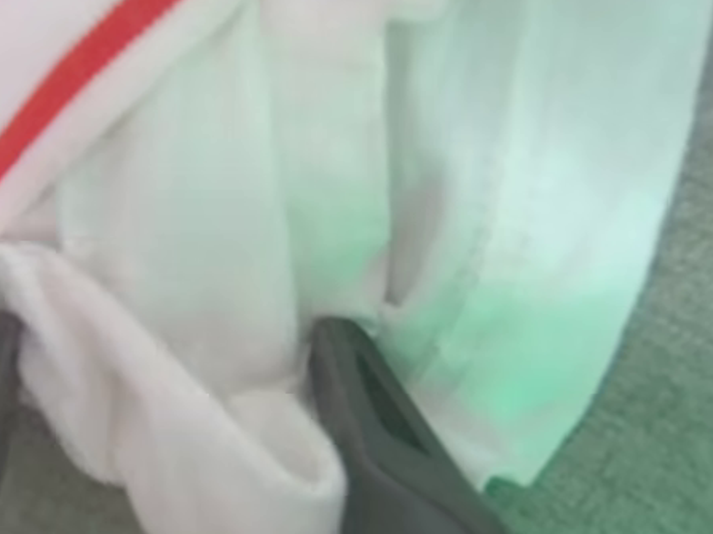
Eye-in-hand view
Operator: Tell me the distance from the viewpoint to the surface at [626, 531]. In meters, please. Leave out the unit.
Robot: 0.095
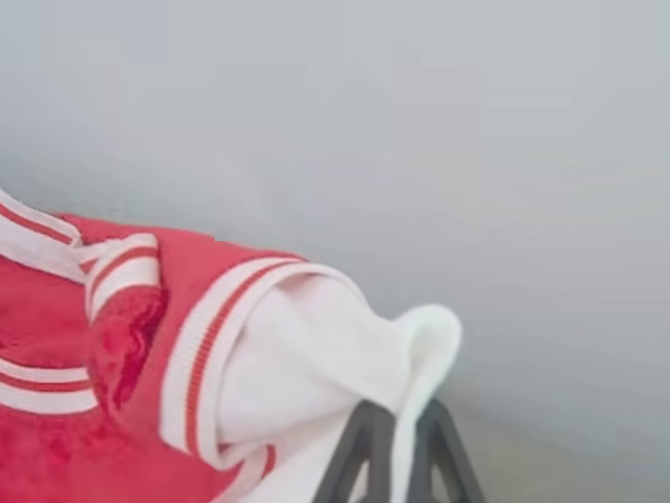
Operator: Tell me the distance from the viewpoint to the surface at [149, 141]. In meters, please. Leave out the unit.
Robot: 0.563
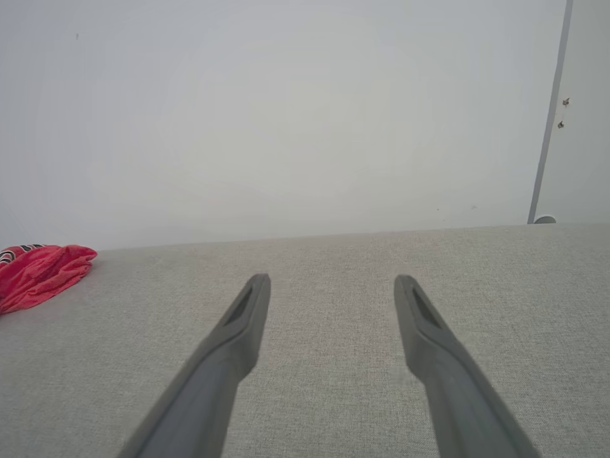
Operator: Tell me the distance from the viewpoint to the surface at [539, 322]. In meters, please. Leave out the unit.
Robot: 0.236
